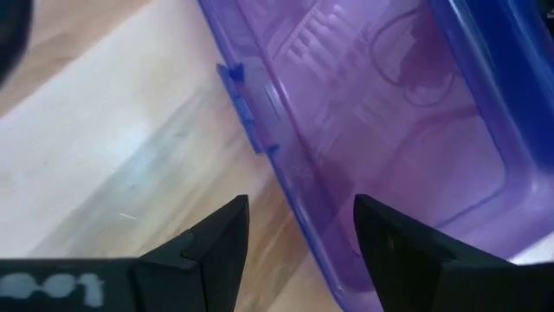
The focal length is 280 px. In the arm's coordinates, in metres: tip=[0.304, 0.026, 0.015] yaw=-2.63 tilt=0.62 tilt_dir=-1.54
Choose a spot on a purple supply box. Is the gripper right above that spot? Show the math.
Purple supply box: at (360, 113)
Where the gripper would land: (285, 209)
Gap right in the image: about 0.038 m
Gap up in the image: about 0.047 m
Image right, in the arm's axes = (cos(yaw), sin(yaw)) = (cos(-2.63), sin(-2.63)) = (-0.872, -0.490)
Image up, in the arm's axes = (-sin(yaw), cos(yaw)) = (0.490, -0.872)
Move = gap right * image right + gap up * image up = 0.038 * (-0.872, -0.490) + 0.047 * (0.490, -0.872) = (-0.010, -0.060) m
New position = tip + move = (0.304, 0.026) + (-0.010, -0.060) = (0.294, -0.034) m
Length of the move = sqrt((-0.010)^2 + (-0.060)^2) = 0.061 m
Lined up (within 0.02 m)? 0.061 >= 0.02, so no
